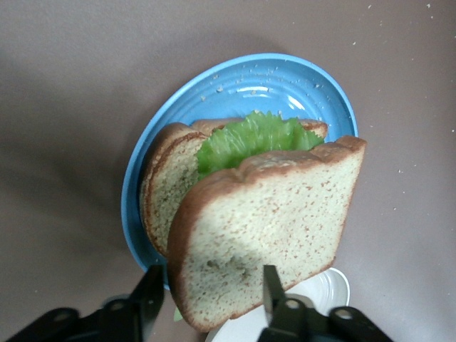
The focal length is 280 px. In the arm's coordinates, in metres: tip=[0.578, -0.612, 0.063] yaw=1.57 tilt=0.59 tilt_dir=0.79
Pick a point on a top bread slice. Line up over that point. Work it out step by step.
Top bread slice: at (271, 221)
Where the gripper would land: (213, 278)
Error right in the picture ≈ 0.036 m
Error up in the picture ≈ 0.033 m
Picture right, in the arm's axes = (cos(yaw), sin(yaw)) = (cos(1.57), sin(1.57)) = (0.001, 1.000)
Picture up, in the arm's axes = (-sin(yaw), cos(yaw)) = (-1.000, 0.001)
Move = error right * picture right + error up * picture up = 0.036 * (0.001, 1.000) + 0.033 * (-1.000, 0.001) = (-0.033, 0.036) m
New position = tip + move = (0.578, -0.612) + (-0.033, 0.036) = (0.545, -0.576) m
Length of the move = sqrt((-0.033)^2 + 0.036^2) = 0.049 m
Lined up to begin with (within 0.02 m)? 0.049 >= 0.02, so no
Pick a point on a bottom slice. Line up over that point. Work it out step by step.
Bottom slice: at (167, 186)
Where the gripper would land: (213, 278)
Error right in the picture ≈ -0.010 m
Error up in the picture ≈ 0.041 m
Picture right, in the arm's axes = (cos(yaw), sin(yaw)) = (cos(1.57), sin(1.57)) = (0.001, 1.000)
Picture up, in the arm's axes = (-sin(yaw), cos(yaw)) = (-1.000, 0.001)
Move = error right * picture right + error up * picture up = -0.010 * (0.001, 1.000) + 0.041 * (-1.000, 0.001) = (-0.041, -0.010) m
New position = tip + move = (0.578, -0.612) + (-0.041, -0.010) = (0.537, -0.622) m
Length of the move = sqrt((-0.041)^2 + (-0.010)^2) = 0.042 m
Lined up to begin with (within 0.02 m)? 0.042 >= 0.02, so no
